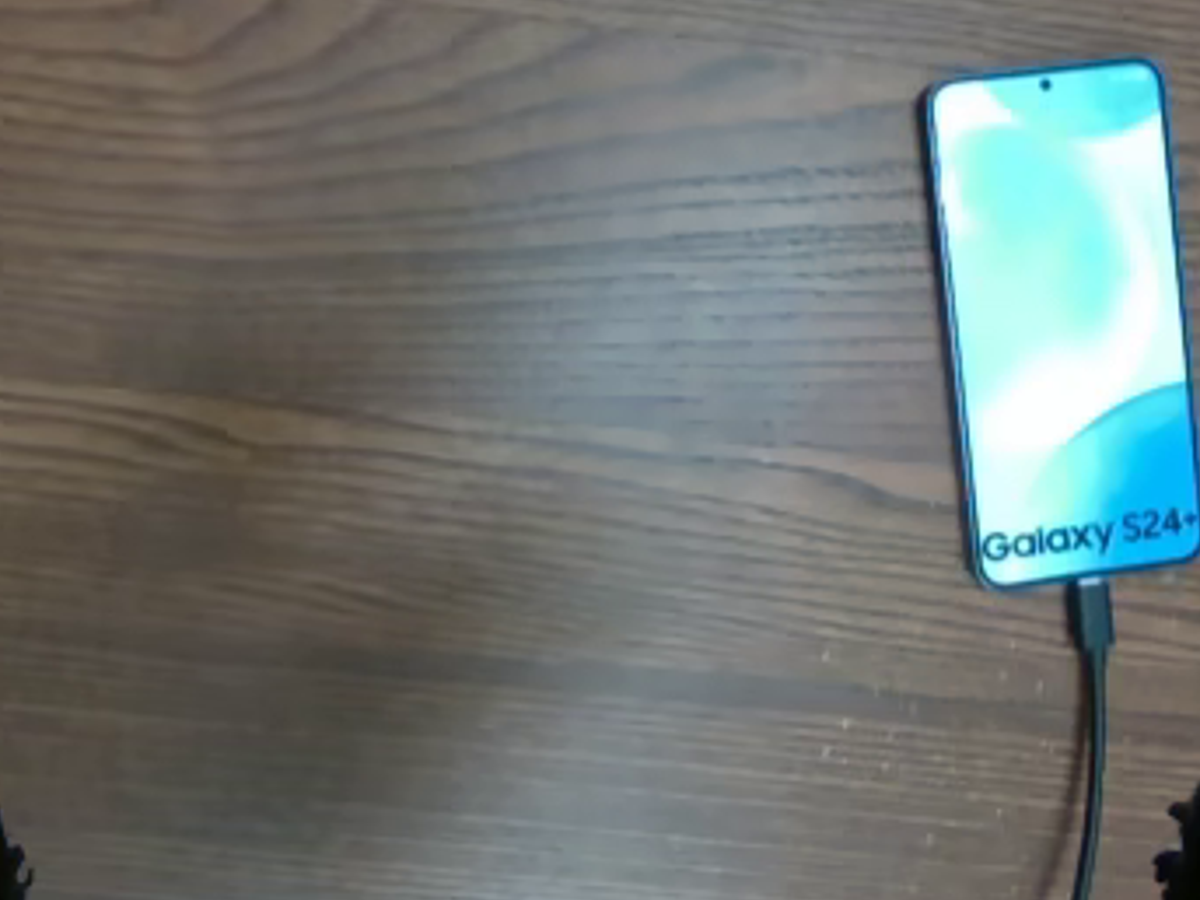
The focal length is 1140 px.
the slim light-blue-screened smartphone depth: 13.7 inches
grip width for the slim light-blue-screened smartphone: 2.9 inches
length estimate for the slim light-blue-screened smartphone: 6.1 inches
